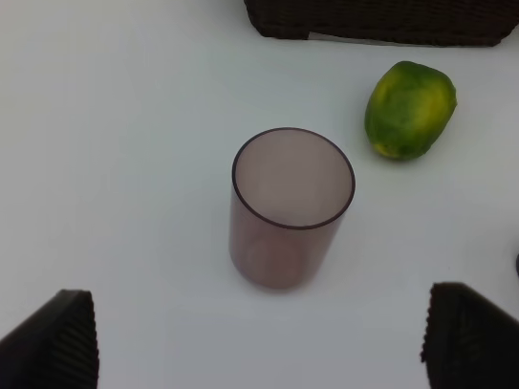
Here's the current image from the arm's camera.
> How far do I shift left or right to line up with the upright mauve cup?
2.9 centimetres right
> how far left or right do the fingers have to go to be in line with the green fruit
11.9 centimetres right
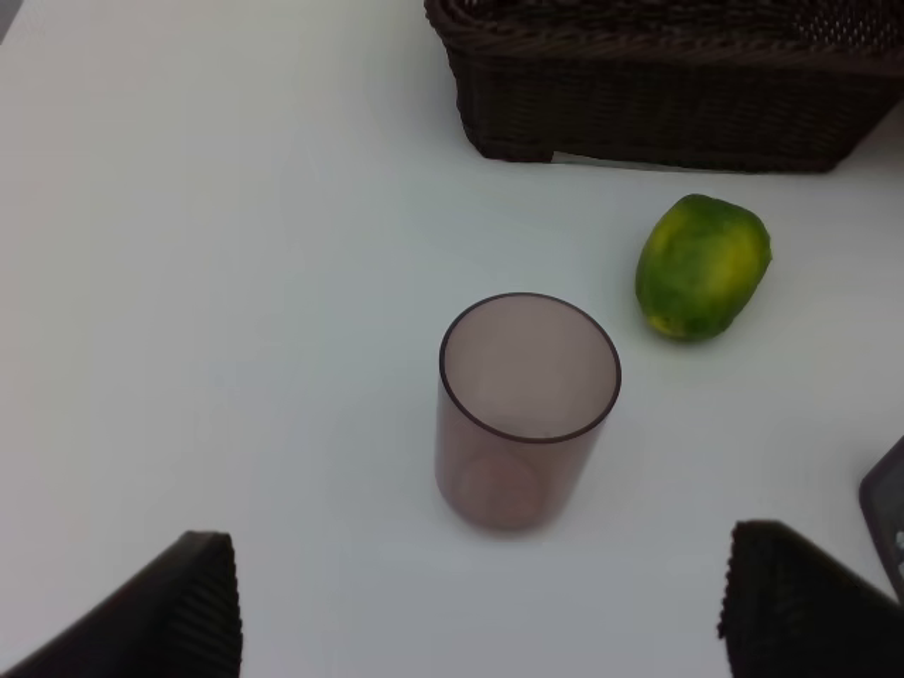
> How far do I shift left or right to line up with the translucent mauve plastic cup?
2.8 centimetres right
> how far left or right do the fingers have to go to be in line with the green round fruit
11.9 centimetres right
